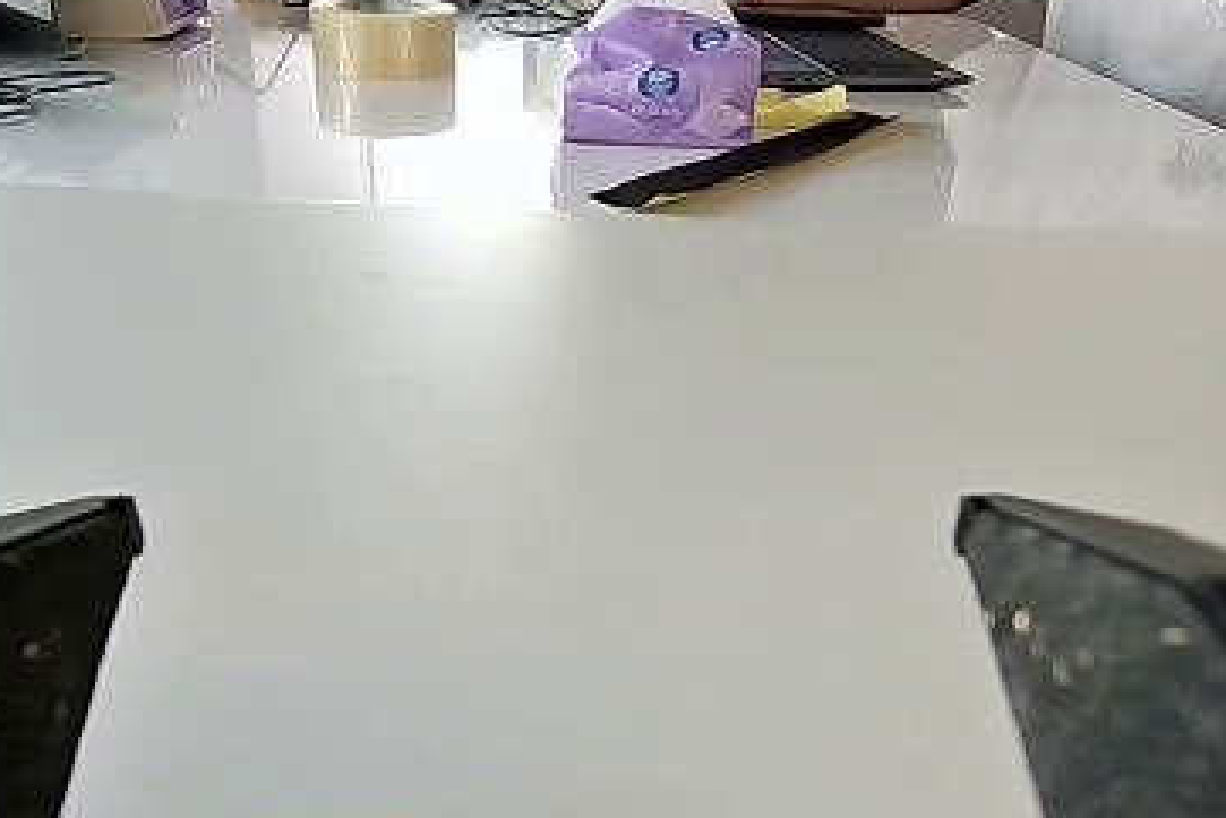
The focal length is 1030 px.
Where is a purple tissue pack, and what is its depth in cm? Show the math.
Position in the image: (660, 72)
Edge pixels: (573, 72), (759, 80)
Size in the image = sqrt((759 - 573)**2 + (80 - 72)**2) = 186 px
Real size ~ 10.6 cm
Depth = focal length * real size / size in the image = 1030 * 10.6 / 186 = 58.7 cm
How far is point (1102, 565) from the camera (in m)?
0.076
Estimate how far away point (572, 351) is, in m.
0.362
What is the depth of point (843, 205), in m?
0.518
